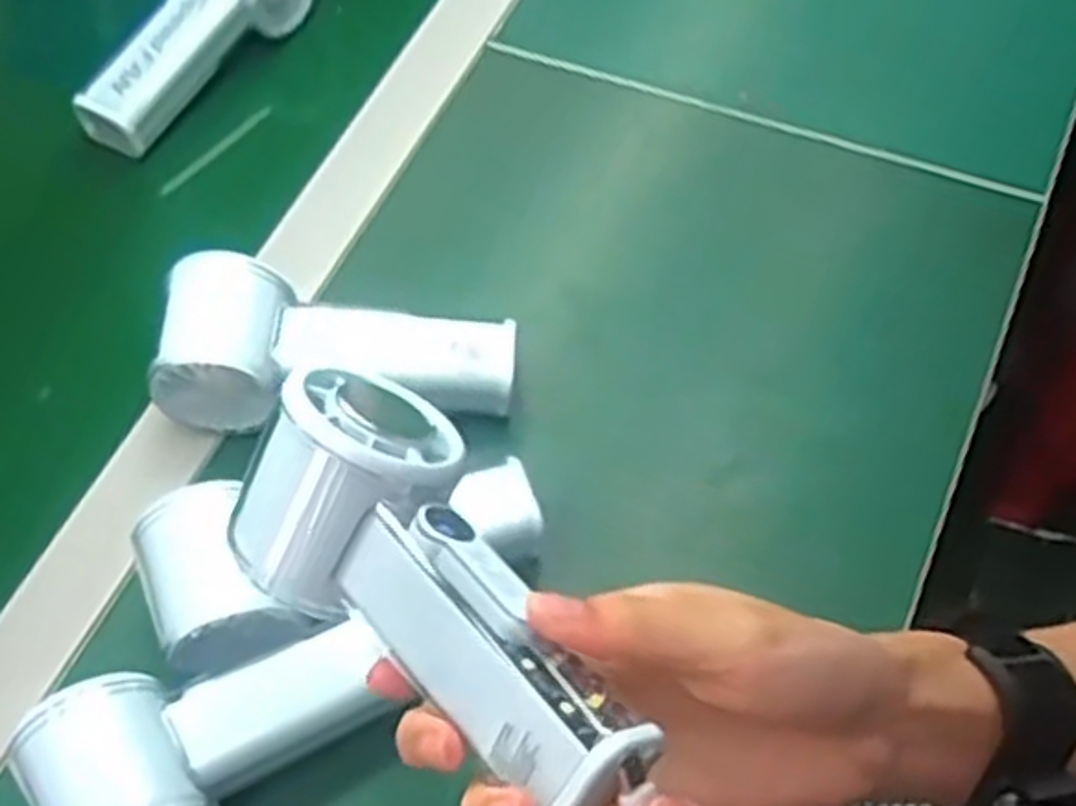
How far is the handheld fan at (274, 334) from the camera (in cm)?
49.6
